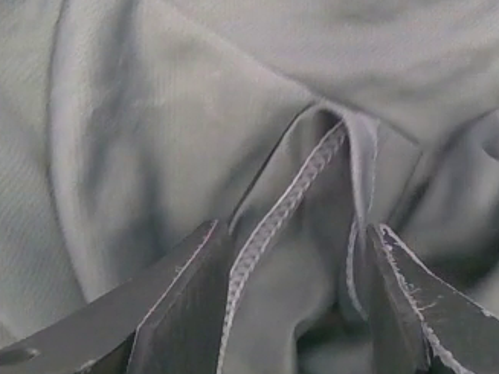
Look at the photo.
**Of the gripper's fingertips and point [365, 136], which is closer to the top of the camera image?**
point [365, 136]

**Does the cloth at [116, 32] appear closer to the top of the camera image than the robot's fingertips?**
yes

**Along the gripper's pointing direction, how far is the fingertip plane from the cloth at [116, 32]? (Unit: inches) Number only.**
1.6

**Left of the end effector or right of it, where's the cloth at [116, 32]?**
left

